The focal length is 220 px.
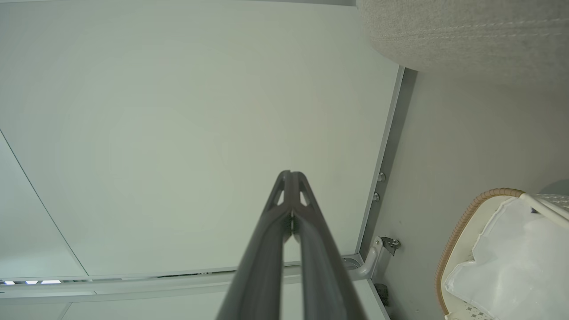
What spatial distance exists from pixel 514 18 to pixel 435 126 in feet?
1.954

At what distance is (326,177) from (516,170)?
48.8 centimetres

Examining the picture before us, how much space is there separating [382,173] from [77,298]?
49.16 inches

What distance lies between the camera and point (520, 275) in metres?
0.351

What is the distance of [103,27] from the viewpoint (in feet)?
1.681

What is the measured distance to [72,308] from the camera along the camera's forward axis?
0.752 metres

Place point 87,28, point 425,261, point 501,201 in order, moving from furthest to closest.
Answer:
point 425,261 > point 87,28 > point 501,201

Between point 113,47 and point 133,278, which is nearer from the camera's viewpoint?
point 113,47

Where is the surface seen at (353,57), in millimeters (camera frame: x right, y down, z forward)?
(191, -338, 604)

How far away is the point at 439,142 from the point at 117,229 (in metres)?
1.126

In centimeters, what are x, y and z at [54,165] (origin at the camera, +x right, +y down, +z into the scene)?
(-72.0, -3.7, 63.9)

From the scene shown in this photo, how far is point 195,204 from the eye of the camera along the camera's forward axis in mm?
788

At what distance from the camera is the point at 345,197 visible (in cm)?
83.7

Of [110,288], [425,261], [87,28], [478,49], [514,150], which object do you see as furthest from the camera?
[110,288]

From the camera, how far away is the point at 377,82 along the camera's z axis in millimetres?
641

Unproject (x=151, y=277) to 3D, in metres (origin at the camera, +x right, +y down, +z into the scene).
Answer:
(-0.589, 0.440, 0.931)

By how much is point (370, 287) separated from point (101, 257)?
109.4 cm

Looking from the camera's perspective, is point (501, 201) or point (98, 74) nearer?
point (501, 201)

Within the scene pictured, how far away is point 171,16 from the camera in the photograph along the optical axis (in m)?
0.527

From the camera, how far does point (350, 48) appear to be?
593 mm

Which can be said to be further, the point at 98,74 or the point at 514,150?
the point at 98,74

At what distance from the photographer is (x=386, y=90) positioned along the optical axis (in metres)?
0.654

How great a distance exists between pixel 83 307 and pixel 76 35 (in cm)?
91.1
